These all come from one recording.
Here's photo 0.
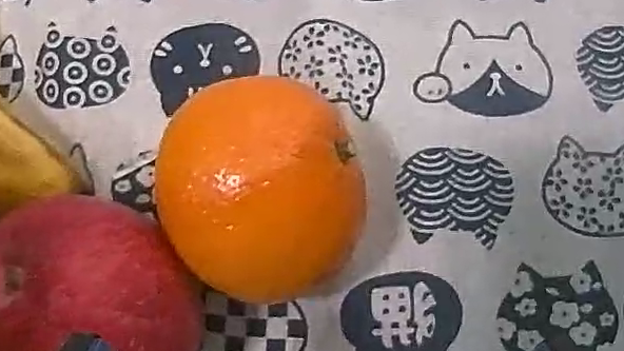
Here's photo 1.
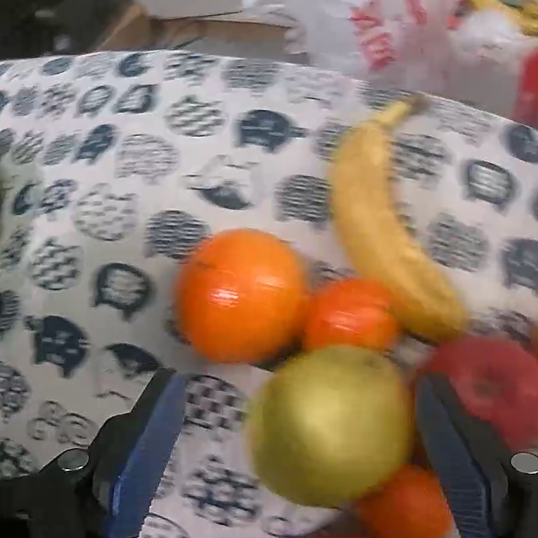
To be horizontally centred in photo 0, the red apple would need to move right.
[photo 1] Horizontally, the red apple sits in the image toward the right.
